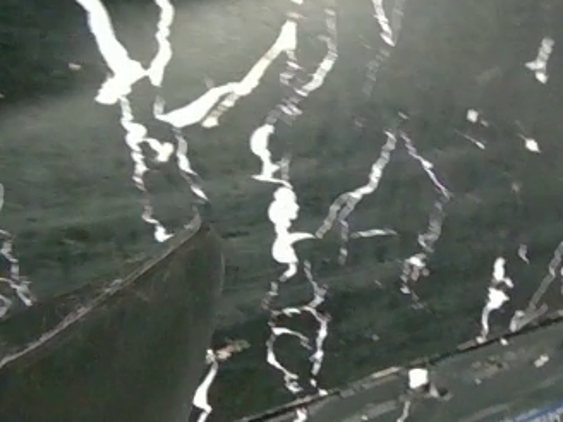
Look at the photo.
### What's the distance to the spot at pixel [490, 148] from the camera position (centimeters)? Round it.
Approx. 26 cm.

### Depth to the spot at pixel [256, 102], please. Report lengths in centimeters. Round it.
Approx. 21 cm.

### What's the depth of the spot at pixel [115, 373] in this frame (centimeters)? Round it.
Approx. 11 cm.

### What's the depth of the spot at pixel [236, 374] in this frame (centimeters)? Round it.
Approx. 27 cm.

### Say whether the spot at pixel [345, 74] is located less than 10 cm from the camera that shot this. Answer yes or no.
No.

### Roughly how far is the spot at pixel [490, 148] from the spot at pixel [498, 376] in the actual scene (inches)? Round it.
Approx. 5 in.

